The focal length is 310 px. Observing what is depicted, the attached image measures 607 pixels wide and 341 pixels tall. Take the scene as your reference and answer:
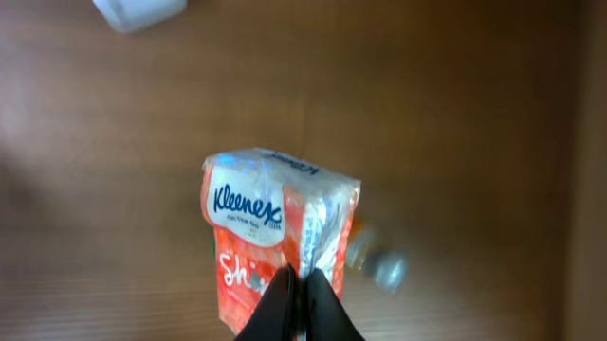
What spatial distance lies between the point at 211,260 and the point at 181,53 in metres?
0.247

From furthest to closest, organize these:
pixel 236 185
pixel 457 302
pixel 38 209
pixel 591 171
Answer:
pixel 591 171 > pixel 457 302 > pixel 38 209 > pixel 236 185

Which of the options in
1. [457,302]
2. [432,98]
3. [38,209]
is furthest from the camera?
[457,302]

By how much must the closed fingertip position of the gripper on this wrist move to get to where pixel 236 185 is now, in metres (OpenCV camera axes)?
(-0.022, -0.030, 0.012)

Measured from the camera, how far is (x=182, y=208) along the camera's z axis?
362 millimetres

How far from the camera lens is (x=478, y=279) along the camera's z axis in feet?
1.541

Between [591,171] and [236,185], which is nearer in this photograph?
[236,185]

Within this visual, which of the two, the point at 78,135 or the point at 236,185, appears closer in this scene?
the point at 236,185

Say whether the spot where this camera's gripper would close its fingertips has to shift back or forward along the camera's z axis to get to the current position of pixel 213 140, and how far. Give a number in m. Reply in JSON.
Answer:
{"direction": "forward", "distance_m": 0.272}

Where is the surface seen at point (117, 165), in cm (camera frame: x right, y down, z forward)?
(-20.6, -0.5, 34.3)

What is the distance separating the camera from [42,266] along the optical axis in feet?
1.085

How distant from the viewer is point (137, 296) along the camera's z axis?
1.168ft

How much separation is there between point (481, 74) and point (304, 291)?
18.99 inches

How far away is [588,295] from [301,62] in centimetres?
61.2

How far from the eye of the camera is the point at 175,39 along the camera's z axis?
1.149ft

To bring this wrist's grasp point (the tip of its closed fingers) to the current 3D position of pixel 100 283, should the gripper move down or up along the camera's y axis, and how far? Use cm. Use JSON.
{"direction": "down", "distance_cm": 9.4}

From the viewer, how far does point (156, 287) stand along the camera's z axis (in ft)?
1.182

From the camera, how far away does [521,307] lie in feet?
1.617

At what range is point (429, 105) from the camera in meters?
0.432

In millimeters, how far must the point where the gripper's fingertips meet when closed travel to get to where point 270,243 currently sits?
16

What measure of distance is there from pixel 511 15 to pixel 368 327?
50.4cm

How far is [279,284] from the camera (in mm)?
79

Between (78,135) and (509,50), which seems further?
(509,50)

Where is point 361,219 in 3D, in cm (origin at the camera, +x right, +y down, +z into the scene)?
(8.3, 6.7, 41.8)

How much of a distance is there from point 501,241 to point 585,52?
33.5 centimetres

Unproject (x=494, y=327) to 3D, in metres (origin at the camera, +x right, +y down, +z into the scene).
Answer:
(0.308, 0.250, 0.483)

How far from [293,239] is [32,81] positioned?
1.230 feet
